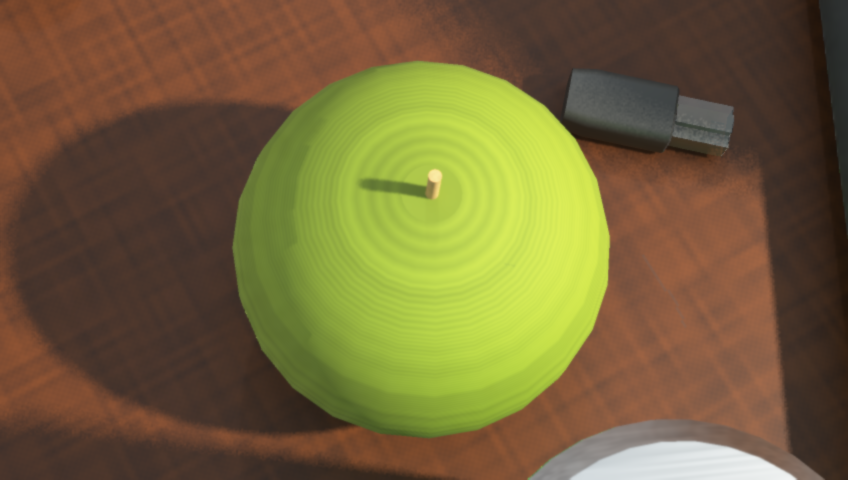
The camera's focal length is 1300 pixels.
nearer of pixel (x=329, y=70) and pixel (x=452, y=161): Pixel (x=452, y=161).
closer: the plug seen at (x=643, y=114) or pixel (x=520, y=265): Pixel (x=520, y=265).
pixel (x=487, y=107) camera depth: 27 centimeters.
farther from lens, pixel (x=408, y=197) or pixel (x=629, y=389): Pixel (x=629, y=389).
